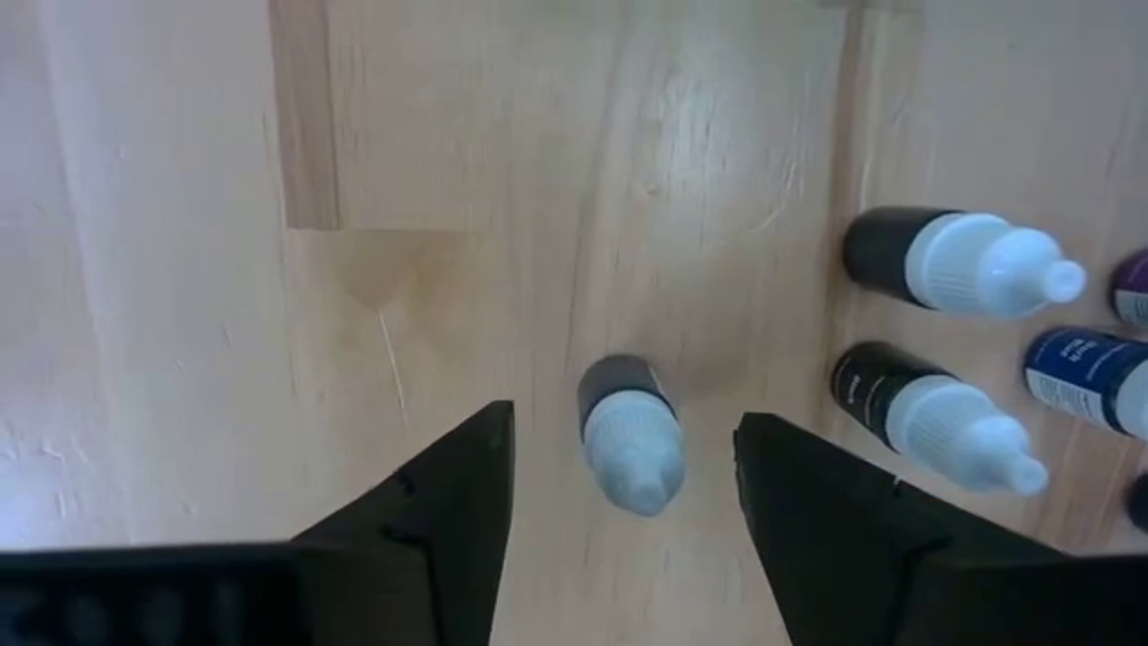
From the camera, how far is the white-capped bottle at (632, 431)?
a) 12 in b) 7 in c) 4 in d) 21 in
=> c
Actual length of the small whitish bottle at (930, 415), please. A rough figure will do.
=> 2 in
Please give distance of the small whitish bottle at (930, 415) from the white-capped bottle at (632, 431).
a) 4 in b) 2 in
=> b
